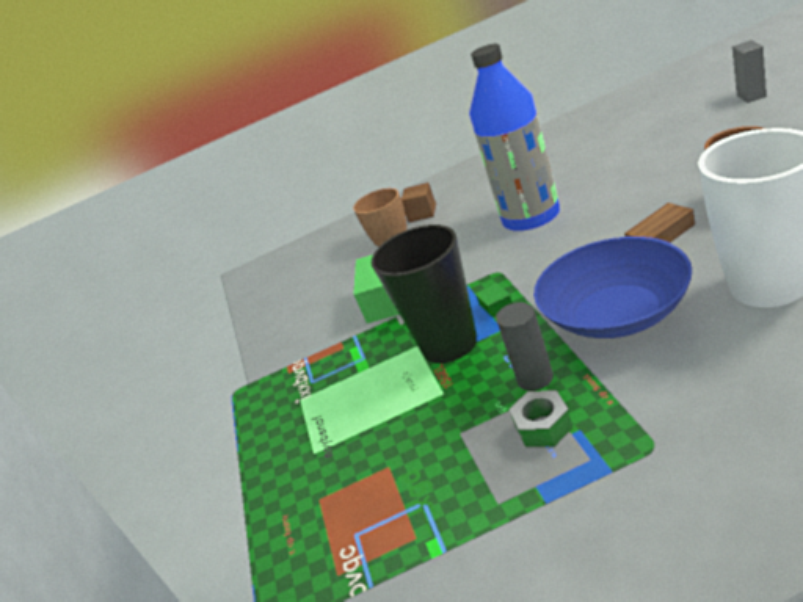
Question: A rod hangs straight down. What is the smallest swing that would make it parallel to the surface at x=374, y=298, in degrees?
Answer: 1 deg

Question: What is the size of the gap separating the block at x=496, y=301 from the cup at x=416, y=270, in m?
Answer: 0.020 m

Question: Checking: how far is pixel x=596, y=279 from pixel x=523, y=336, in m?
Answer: 0.145 m

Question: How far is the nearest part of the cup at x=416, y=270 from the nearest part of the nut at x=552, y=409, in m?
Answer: 0.101 m

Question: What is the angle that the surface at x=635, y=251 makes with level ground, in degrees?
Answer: 60 deg

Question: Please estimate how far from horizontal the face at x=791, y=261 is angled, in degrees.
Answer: 83 deg

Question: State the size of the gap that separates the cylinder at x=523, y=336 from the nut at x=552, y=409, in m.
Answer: 0.023 m

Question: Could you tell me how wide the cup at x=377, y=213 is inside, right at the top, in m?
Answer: 0.054 m

